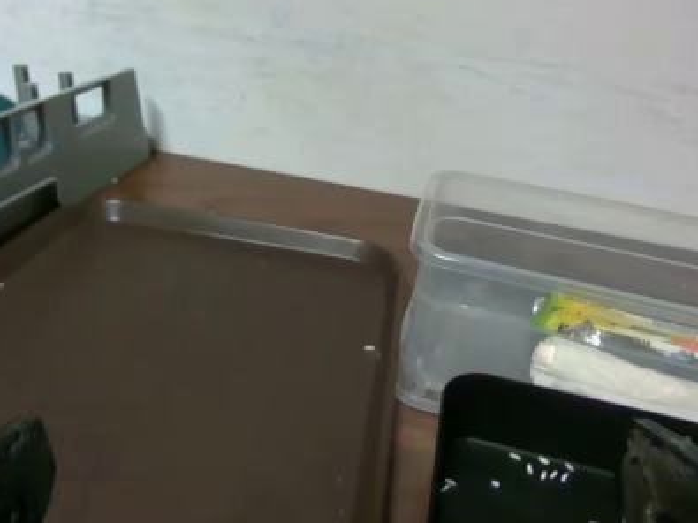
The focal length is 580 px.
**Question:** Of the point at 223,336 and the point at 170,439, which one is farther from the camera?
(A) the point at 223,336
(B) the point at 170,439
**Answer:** A

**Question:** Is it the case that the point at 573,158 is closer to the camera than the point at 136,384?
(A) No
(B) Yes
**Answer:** A

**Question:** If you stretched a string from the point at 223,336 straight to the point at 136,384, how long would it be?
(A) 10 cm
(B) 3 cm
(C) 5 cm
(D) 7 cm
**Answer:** D

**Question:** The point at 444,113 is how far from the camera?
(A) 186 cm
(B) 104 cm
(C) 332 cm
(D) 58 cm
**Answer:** D

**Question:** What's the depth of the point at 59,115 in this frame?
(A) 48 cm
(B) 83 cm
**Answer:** A

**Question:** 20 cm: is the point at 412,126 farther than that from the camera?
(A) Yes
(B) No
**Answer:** A

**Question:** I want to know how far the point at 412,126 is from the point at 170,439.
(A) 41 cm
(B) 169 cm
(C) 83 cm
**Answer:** A

